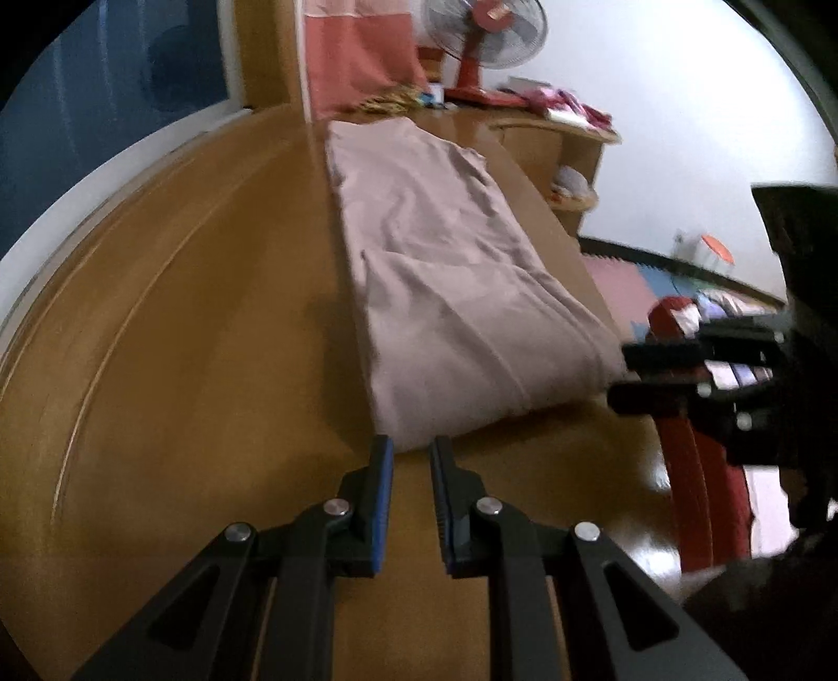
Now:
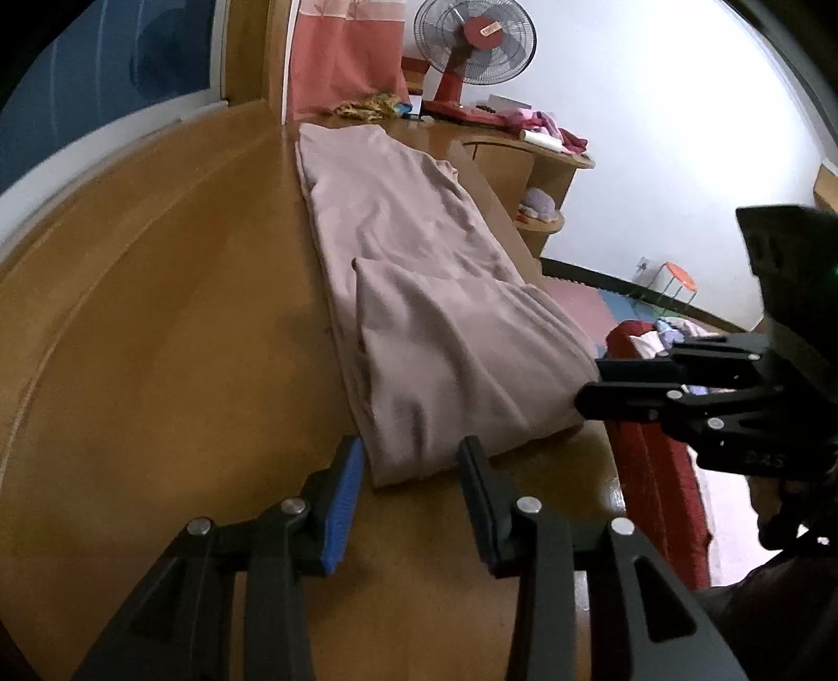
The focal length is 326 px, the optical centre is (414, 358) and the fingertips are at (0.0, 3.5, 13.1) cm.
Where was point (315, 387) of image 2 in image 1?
[350, 380]
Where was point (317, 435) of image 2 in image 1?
[354, 426]
